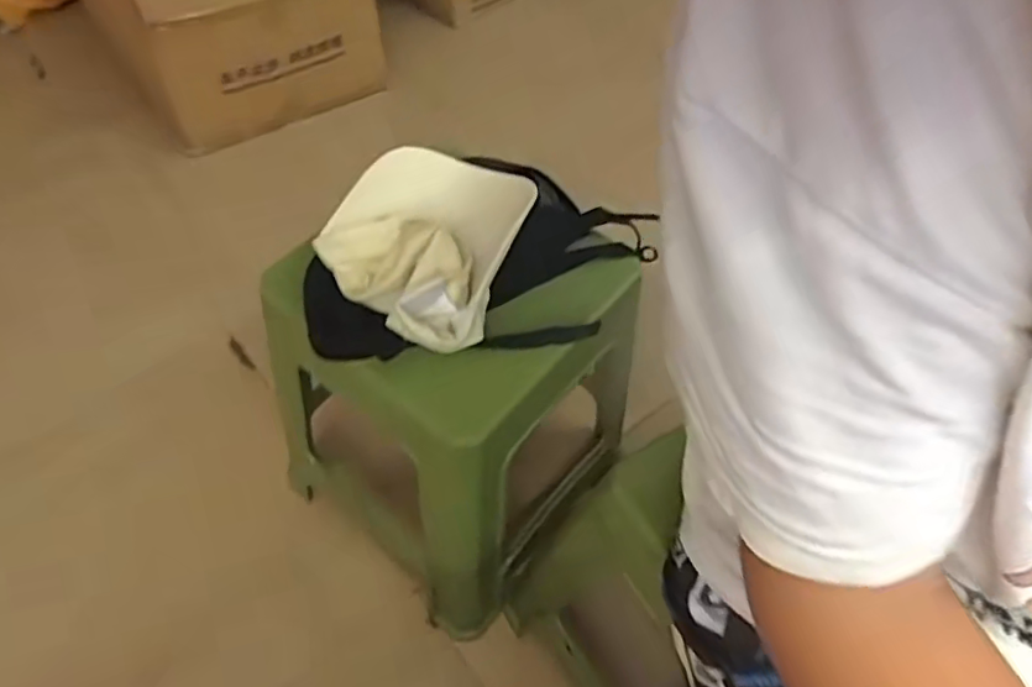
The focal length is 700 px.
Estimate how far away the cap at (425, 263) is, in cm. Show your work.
Endpoints: (465, 160), (396, 334)
Physical size ≈ 16.3 cm
Size in the image = √((465 - 396)² + (334 - 160)²) = 187 px
Distance = focal length · physical size / size in the image = 700 · 16.3 / 187 = 61.0 cm
